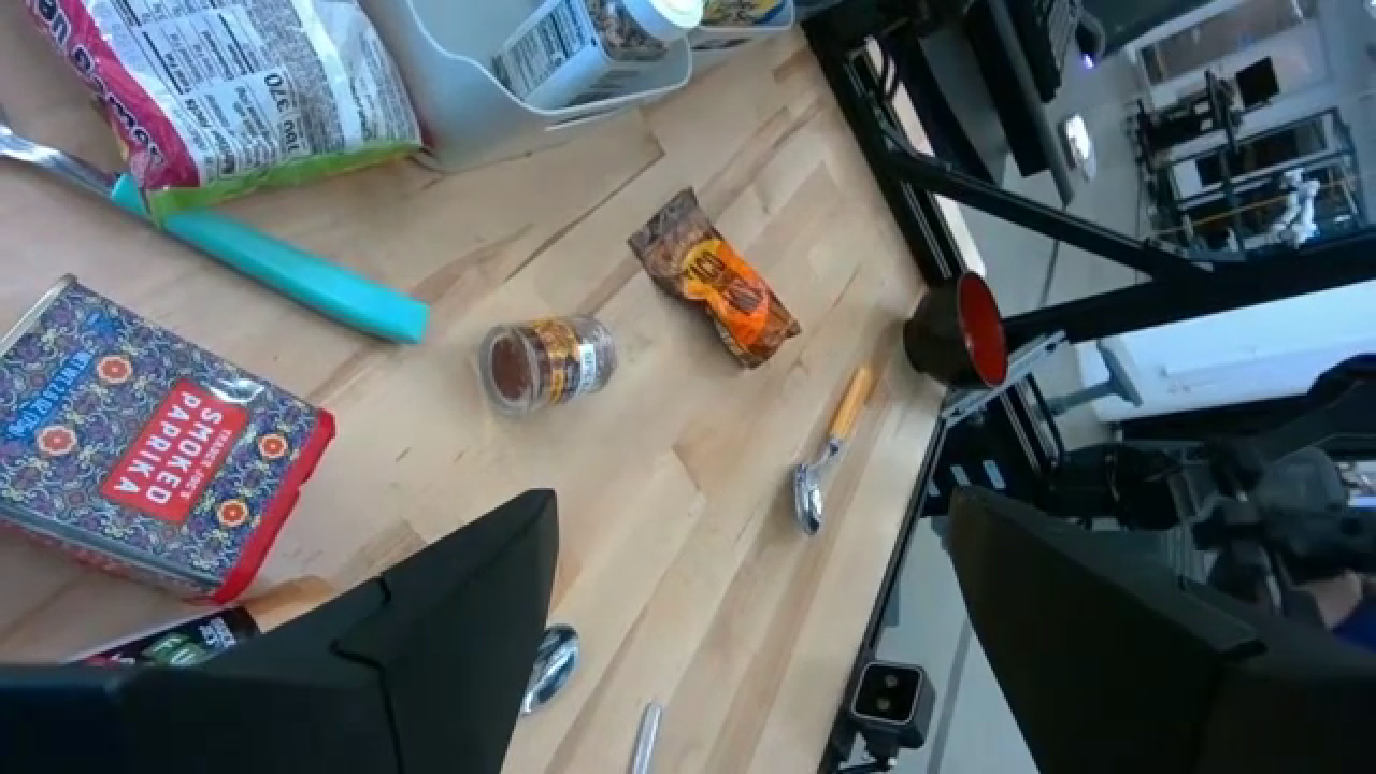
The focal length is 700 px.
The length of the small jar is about 0.062 m.
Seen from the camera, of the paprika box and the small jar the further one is the small jar.
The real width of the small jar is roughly 0.039 m.
